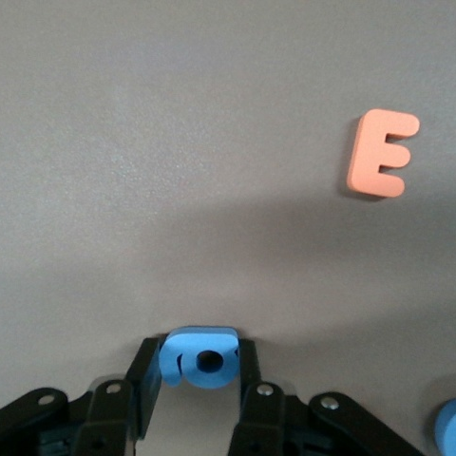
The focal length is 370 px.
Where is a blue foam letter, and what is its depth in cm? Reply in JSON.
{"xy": [185, 347], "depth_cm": 15.0}
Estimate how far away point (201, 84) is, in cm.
14.9
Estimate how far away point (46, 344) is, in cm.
16.5
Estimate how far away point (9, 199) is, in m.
0.161
